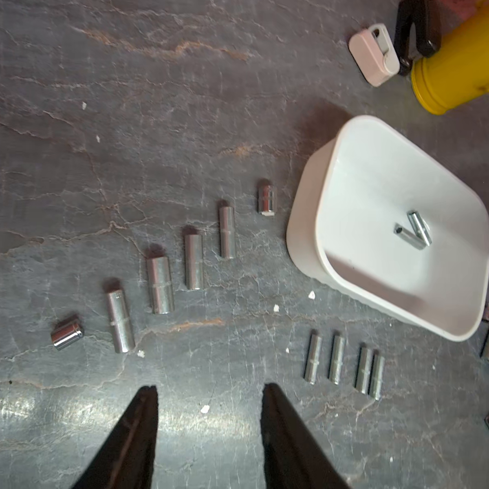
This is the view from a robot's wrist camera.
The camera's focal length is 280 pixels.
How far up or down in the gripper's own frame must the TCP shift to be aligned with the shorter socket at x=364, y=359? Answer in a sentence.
For the arm to point straight at the shorter socket at x=364, y=359, its up/down shift in the tool frame is 16.9 centimetres down.
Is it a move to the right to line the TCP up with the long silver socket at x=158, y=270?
no
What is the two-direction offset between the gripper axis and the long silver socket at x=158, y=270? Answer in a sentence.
Move 4.3 centimetres to the left and 3.9 centimetres down.
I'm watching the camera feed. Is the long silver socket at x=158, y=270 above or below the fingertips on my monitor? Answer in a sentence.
In the image, the long silver socket at x=158, y=270 is above the fingertips.
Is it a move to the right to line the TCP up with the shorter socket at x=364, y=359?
yes
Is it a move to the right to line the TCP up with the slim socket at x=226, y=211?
yes
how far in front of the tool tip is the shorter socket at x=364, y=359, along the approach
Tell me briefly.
Approximately 16.5 centimetres.
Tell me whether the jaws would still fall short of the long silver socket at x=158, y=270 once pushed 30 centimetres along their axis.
no
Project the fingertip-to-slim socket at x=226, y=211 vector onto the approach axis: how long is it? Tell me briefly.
About 19.1 centimetres, forward only.
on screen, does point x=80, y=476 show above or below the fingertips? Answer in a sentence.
In the frame, point x=80, y=476 is below the fingertips.
